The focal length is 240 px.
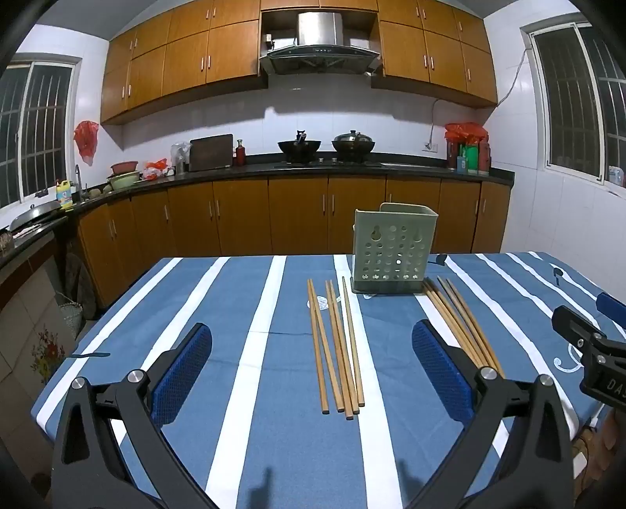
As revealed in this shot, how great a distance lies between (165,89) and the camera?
1.321 m

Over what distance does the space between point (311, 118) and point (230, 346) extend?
197.9 cm

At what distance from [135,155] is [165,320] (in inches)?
97.41

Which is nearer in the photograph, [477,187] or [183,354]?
[183,354]

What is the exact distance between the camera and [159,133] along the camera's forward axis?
1.787 m

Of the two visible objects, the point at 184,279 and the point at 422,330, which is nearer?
the point at 422,330

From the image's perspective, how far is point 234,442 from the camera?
0.165 metres

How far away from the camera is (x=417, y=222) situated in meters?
0.346

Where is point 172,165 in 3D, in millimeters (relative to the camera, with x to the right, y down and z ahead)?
(-1273, -811, 1830)

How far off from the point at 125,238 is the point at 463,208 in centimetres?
257.2

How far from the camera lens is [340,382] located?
0.786ft

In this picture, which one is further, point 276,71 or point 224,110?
point 224,110

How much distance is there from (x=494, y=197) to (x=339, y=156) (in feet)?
4.292

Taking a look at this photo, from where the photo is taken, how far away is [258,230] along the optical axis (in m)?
1.599

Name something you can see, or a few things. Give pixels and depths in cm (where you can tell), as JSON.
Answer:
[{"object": "red bottle", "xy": [240, 153], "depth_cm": 185.1}, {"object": "striped tablecloth", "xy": [196, 298], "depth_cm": 38.7}, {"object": "barred window", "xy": [35, 129]}, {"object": "dark countertop", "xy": [411, 167], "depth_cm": 159.8}, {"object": "cutting board", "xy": [211, 152], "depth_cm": 184.4}, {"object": "steel range hood", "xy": [320, 43]}]

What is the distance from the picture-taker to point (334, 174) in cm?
146.2

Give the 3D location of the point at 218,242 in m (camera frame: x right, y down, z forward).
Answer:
(-0.666, -0.085, 1.627)

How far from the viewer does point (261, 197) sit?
1511mm
